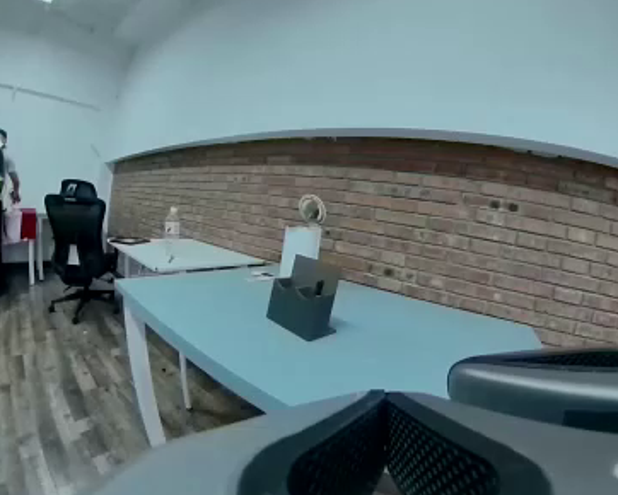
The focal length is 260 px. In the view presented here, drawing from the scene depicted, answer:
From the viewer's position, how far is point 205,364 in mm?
444

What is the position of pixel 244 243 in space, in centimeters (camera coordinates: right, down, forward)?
(-37.2, -2.7, 153.6)

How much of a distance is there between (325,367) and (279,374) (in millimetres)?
83

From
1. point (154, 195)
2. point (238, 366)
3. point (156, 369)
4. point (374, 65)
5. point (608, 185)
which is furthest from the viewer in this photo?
point (154, 195)

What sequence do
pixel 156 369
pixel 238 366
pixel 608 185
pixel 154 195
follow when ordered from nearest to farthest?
pixel 238 366, pixel 608 185, pixel 156 369, pixel 154 195

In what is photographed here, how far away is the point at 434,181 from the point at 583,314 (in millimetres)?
780

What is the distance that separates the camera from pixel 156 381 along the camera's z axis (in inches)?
53.51

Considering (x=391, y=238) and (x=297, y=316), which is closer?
(x=297, y=316)

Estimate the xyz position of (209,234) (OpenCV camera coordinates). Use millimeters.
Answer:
(-666, -89, 1750)

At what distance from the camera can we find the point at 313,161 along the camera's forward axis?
1.265 meters

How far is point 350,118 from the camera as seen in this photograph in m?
1.002

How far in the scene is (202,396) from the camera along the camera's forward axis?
1.282 meters

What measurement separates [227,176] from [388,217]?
1.085 metres

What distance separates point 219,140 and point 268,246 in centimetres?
73.6

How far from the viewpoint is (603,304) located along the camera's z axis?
0.522m

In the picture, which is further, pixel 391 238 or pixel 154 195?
pixel 154 195

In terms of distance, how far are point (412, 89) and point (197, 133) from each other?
4.468ft

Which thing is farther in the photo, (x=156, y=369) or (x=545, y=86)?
(x=156, y=369)

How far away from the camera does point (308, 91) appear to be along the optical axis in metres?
1.133

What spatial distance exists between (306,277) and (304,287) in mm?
36

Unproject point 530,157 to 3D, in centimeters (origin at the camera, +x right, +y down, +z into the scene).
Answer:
(78.9, -36.2, 70.8)

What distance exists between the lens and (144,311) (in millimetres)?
596

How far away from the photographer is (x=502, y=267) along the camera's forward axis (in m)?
0.761
